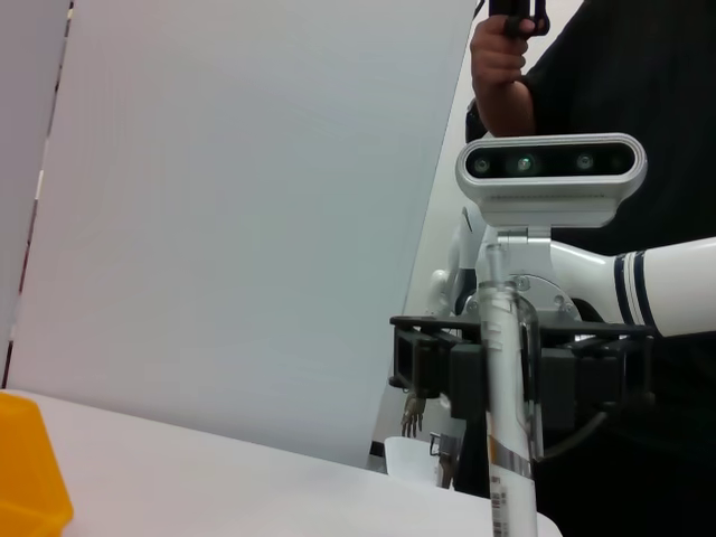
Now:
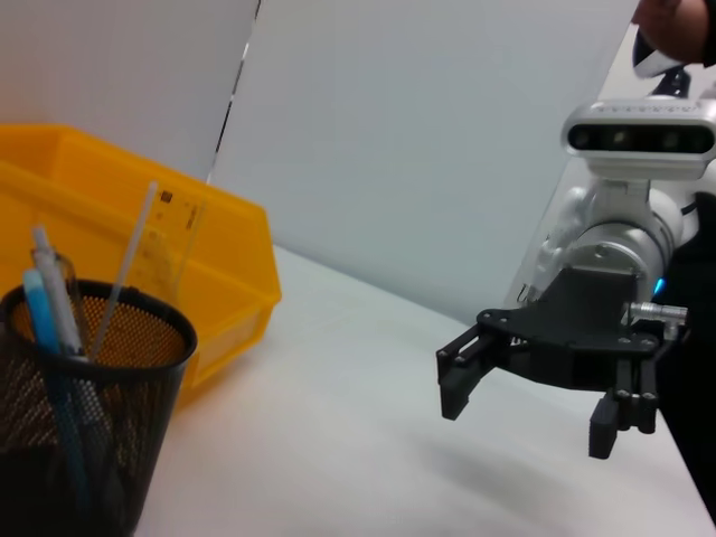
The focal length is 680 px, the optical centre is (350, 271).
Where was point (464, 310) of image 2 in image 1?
[335, 443]
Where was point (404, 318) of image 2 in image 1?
[263, 473]
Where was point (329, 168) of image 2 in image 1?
[156, 308]
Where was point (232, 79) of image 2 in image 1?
[25, 224]
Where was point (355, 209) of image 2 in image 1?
[193, 350]
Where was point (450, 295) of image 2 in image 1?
[316, 430]
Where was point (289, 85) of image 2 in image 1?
[95, 222]
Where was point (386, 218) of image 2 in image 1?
[231, 354]
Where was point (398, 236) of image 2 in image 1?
[248, 372]
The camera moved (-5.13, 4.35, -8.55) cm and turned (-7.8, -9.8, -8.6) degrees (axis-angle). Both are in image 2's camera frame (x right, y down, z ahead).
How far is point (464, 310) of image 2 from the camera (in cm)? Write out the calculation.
In image 1: (335, 443)
Lens distortion: small
Without the rotation = (335, 443) rotated by (7.8, 9.8, 8.6) degrees = (432, 353)
Shift in y = 353 - 310 = 43 px
Pixels from centre = 353 - 271 = 82 px
Depth = (focal length * move down - pixels from centre * move ahead) / shift = (680 * 4.35 - 82 * (-8.55)) / 43 = (2958 - (-701.1)) / 43 = 3659.1 / 43 = 85.1 cm
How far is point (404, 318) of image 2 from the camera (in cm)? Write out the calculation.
In image 1: (263, 473)
Lens distortion: small
Without the rotation = (263, 473) rotated by (7.8, 9.8, 8.6) degrees = (359, 368)
Shift in y = 368 - 318 = 50 px
Pixels from centre = 368 - 271 = 97 px
Depth = (focal length * move down - pixels from centre * move ahead) / shift = (680 * 4.35 - 97 * (-8.55)) / 50 = (2958 - (-829.35)) / 50 = 3787.35 / 50 = 75.7 cm
